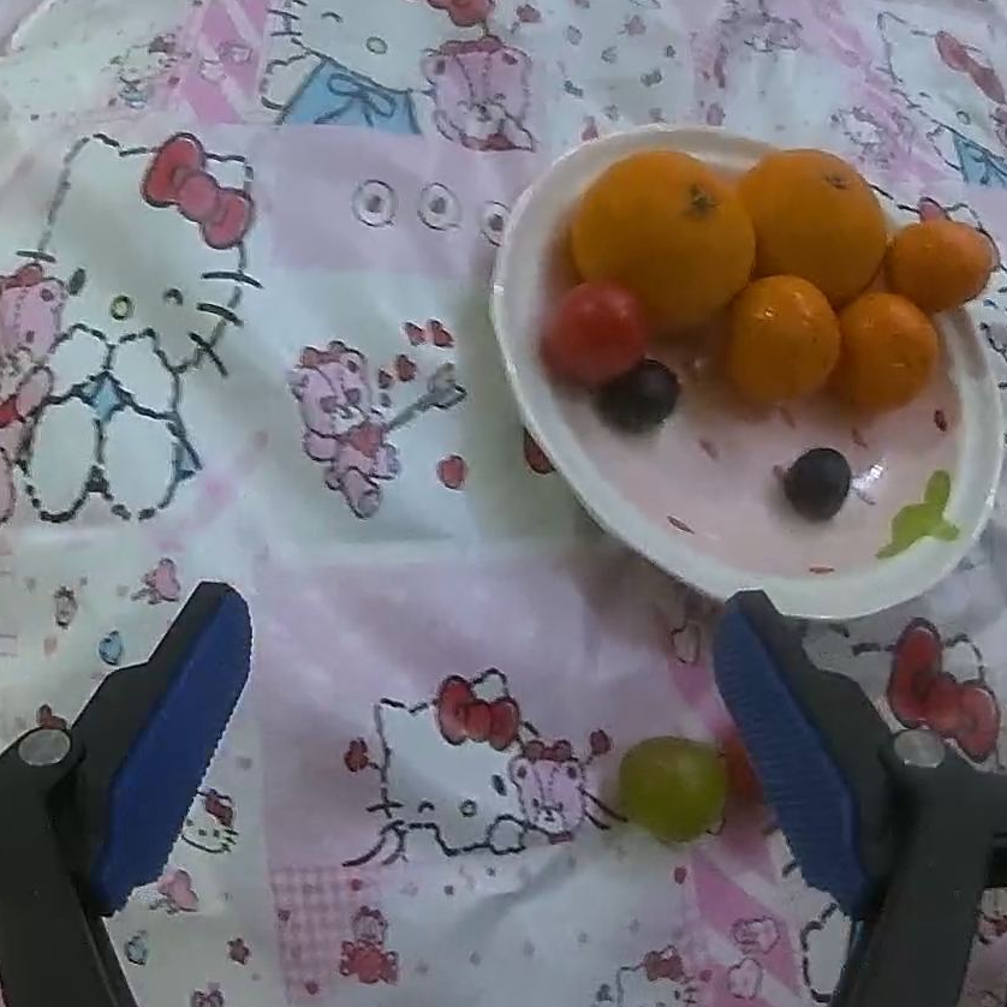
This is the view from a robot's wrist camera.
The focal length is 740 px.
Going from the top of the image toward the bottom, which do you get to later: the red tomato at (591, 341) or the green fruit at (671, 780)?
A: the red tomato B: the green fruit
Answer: B
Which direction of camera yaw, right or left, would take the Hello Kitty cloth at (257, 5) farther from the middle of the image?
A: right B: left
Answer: A
